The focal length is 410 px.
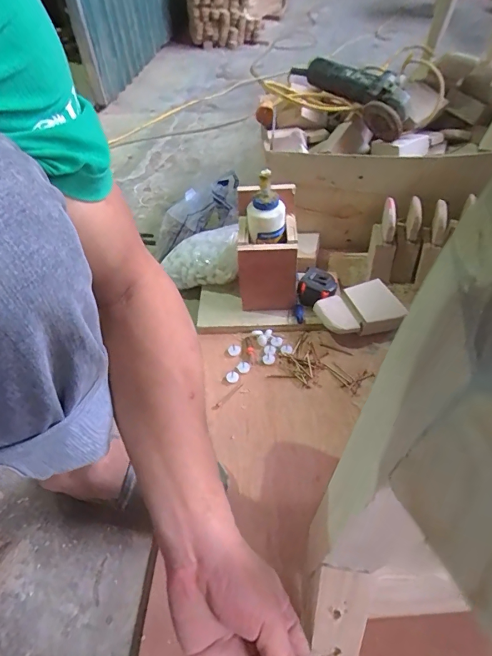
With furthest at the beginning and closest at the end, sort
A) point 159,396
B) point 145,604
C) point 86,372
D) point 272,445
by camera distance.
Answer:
point 272,445, point 145,604, point 159,396, point 86,372

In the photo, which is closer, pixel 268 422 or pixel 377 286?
pixel 268 422

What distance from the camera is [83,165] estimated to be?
9.73 inches

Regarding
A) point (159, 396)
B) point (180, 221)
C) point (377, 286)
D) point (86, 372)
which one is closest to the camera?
point (86, 372)

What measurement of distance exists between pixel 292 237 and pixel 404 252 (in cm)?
26.1

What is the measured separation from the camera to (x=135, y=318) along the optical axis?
345 mm

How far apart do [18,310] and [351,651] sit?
0.344 metres

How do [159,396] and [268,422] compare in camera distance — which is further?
[268,422]

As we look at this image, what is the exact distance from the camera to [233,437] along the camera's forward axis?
0.599 meters

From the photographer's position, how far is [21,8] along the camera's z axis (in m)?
0.202

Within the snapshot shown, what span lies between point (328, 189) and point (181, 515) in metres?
0.687

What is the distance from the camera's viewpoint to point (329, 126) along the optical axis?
39.57 inches

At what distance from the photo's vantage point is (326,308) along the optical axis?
701mm

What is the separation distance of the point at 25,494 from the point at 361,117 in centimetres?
92.4

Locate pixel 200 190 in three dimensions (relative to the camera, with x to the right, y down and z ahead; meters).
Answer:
(-0.097, -0.291, 0.873)

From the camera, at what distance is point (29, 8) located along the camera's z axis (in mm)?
207

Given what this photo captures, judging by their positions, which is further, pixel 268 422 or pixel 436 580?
pixel 268 422

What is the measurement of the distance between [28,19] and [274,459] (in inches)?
20.47

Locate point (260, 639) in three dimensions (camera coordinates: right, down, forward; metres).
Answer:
(0.010, 0.214, 0.285)

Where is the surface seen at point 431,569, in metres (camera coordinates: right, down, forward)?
(0.166, 0.217, 0.371)

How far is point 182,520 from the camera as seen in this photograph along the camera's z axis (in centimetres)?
31.3

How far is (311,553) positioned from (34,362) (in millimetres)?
273

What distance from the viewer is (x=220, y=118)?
1.656 metres
